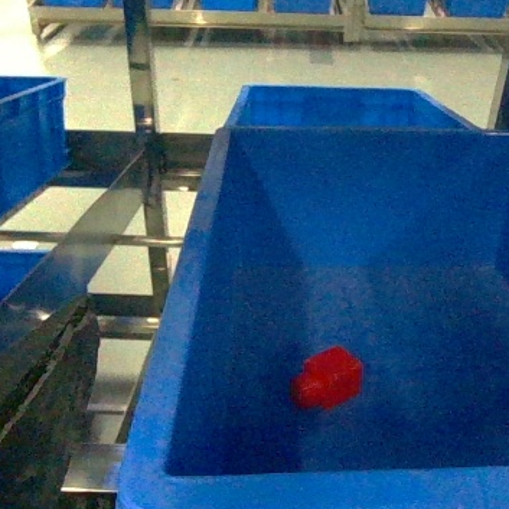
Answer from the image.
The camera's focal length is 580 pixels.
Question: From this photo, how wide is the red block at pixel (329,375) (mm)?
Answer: 43

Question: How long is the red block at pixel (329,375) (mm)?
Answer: 63

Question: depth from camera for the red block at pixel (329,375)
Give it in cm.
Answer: 46.1

